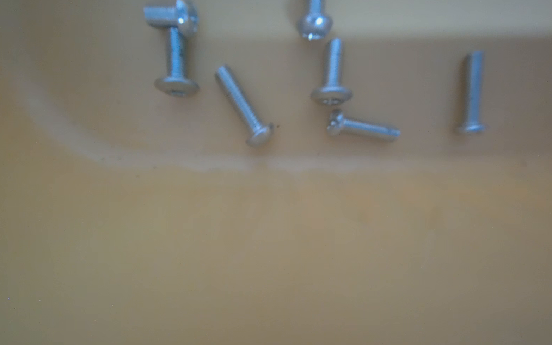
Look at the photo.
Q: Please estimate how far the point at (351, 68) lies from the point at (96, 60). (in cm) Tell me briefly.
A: Estimated: 7.7 cm.
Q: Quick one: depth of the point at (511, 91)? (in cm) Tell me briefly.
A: Estimated at 7.6 cm.
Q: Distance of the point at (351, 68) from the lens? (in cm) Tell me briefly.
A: About 7.4 cm from the camera.
